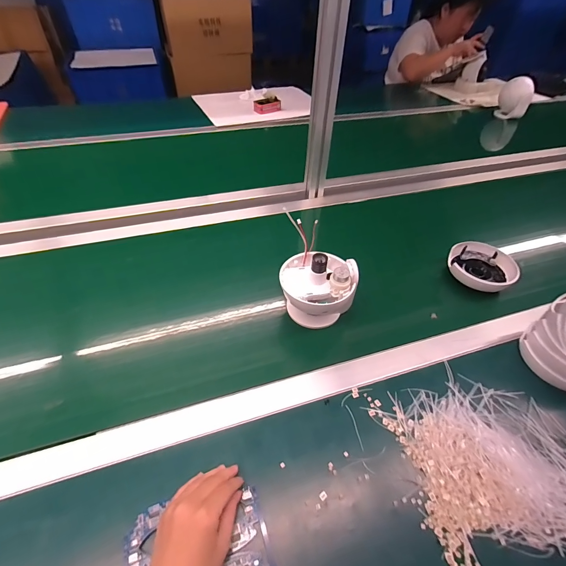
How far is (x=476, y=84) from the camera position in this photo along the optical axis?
1.47 m

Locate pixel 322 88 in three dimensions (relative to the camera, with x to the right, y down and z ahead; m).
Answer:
(0.078, -0.387, 0.624)

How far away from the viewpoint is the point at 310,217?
0.85 metres

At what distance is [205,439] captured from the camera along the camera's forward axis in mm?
389

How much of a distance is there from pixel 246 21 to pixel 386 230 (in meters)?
2.06

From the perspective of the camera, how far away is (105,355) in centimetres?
45.1

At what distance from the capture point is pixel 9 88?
1880mm

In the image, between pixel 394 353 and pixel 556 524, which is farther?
pixel 394 353

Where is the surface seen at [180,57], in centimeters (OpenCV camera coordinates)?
(-69.0, -152.3, 212.0)

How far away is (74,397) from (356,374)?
39.5 centimetres

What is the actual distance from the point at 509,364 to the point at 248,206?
67.5 cm

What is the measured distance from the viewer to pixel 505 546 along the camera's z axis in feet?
1.09

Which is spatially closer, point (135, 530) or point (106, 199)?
point (135, 530)

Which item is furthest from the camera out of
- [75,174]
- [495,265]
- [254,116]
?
[75,174]

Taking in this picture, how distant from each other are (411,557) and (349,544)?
2.54 inches

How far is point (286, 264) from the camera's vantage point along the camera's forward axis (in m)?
0.53

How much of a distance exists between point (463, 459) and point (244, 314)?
14.26 inches

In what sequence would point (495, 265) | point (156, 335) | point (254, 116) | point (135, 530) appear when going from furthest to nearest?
1. point (254, 116)
2. point (495, 265)
3. point (156, 335)
4. point (135, 530)

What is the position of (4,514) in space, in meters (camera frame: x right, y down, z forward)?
(-0.293, 0.244, 0.330)

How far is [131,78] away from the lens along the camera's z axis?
6.501ft

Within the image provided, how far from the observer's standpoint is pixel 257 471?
0.37 m

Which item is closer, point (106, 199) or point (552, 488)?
point (552, 488)

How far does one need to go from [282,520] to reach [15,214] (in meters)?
1.89
